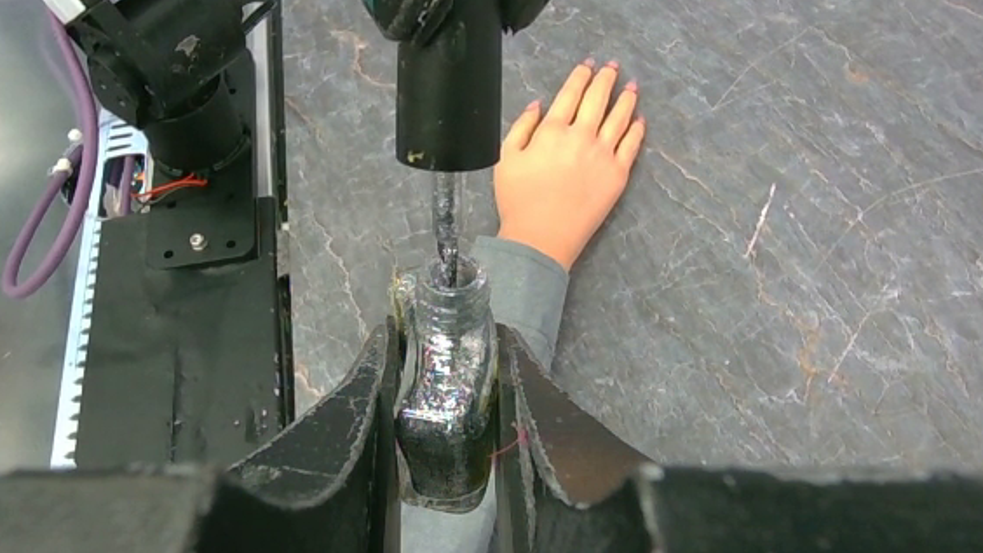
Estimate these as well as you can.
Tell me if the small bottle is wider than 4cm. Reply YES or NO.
NO
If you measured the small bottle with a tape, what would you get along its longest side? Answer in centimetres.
3.9
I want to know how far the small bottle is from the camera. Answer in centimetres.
10.9
